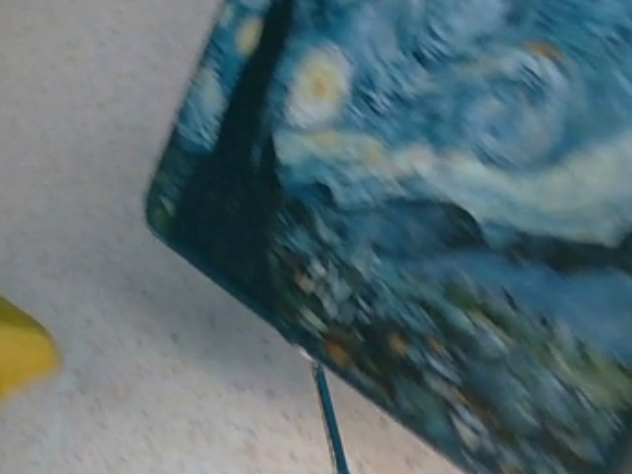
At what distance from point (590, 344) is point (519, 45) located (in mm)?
65

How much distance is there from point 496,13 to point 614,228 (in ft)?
0.188

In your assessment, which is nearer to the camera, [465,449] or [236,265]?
[465,449]

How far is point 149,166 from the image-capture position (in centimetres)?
38.8

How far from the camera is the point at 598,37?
14.0 cm

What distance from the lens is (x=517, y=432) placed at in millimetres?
132

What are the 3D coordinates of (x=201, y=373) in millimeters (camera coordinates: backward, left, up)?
(-319, 51, -61)

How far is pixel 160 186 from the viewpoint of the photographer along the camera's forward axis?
0.779ft

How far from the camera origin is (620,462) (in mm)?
119

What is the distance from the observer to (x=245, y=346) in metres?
0.304

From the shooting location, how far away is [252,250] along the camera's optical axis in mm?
198

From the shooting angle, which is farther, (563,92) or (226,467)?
(226,467)

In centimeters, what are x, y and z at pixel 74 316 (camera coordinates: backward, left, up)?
(-40.8, 13.5, -4.5)

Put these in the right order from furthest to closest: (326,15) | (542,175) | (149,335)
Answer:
(149,335)
(326,15)
(542,175)

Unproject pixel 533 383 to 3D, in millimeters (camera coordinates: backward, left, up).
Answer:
(-132, -41, -28)

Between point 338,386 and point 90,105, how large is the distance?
27.1 centimetres

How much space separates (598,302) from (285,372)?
0.572 feet

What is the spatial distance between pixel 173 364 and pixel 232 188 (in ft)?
0.494

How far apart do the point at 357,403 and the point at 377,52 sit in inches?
5.05

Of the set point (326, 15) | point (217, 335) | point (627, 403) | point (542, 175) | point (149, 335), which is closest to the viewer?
point (627, 403)

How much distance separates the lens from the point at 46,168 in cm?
47.4

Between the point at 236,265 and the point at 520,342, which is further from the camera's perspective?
the point at 236,265

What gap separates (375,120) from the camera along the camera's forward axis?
176 millimetres
